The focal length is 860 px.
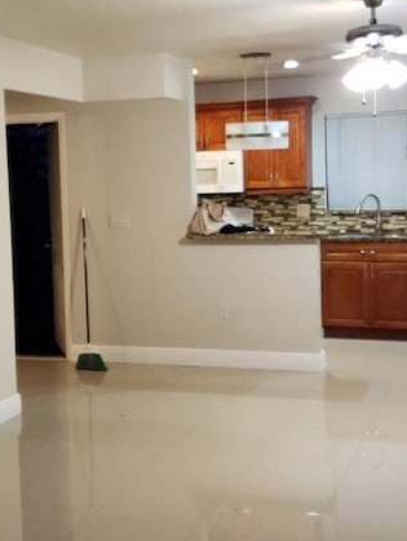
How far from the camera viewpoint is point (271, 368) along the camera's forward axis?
21.5 feet

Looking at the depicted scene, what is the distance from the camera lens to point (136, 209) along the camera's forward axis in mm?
6767

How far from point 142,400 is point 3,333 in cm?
104

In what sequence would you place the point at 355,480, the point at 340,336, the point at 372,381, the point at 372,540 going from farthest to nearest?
the point at 340,336, the point at 372,381, the point at 355,480, the point at 372,540

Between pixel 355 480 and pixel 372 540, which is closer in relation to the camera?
pixel 372 540

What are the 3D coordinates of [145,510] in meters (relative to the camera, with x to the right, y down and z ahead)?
(-0.25, 1.04, 3.80)

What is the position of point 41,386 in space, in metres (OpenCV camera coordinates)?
(-1.15, 0.82, 6.12)

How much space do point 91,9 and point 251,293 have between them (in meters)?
2.81

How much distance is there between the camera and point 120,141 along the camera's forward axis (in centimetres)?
670

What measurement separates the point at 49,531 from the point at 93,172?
371cm

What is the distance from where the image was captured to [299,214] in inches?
328

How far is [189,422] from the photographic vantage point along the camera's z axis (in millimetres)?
5133

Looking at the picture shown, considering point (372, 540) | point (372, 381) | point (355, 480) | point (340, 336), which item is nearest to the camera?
point (372, 540)

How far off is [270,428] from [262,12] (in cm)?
234

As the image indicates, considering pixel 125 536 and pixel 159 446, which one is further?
pixel 159 446

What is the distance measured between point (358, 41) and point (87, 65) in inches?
80.5

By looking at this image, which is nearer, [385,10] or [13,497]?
[13,497]

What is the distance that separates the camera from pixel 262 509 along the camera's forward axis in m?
3.79

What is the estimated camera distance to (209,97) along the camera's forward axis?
8.35 metres

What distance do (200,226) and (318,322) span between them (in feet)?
3.74

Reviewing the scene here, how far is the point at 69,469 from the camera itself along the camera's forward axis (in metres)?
4.36

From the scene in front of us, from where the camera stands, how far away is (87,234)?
688cm

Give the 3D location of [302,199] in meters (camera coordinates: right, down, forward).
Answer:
(0.95, -0.69, 8.31)
